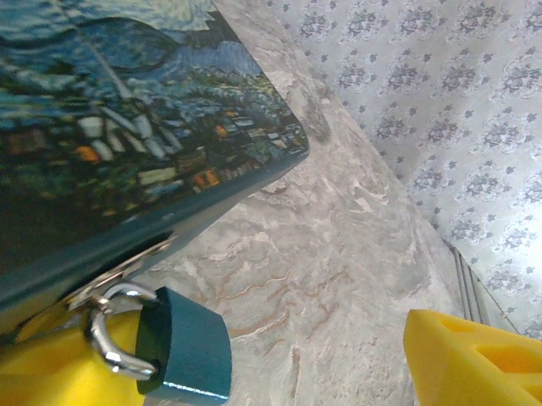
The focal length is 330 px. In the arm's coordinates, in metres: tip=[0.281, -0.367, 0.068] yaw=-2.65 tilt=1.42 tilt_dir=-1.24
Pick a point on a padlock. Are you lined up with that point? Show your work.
Padlock: at (187, 347)
Where the gripper would land if lowered straight down: (166, 381)
Offset right in the picture ≈ -0.025 m, after correcting for the viewing angle (in raw pixels, the point is right of the landing spot)
Offset up in the picture ≈ -0.014 m, after correcting for the viewing angle (in raw pixels, the point is above the landing spot)
Picture right, in the arm's axes = (cos(yaw), sin(yaw)) = (cos(-2.65), sin(-2.65)) = (-0.882, -0.472)
Picture up, in the arm's axes = (-sin(yaw), cos(yaw)) = (0.472, -0.882)
Move = offset right × picture right + offset up × picture up = -0.025 × (-0.882, -0.472) + (-0.014) × (0.472, -0.882) = (0.015, 0.024) m
New position = tip + move = (0.281, -0.367) + (0.015, 0.024) = (0.296, -0.343) m
Length of the move = √(0.015² + 0.024²) = 0.028 m
Lined up (within 0.02 m)? 0.028 ≥ 0.02, so no
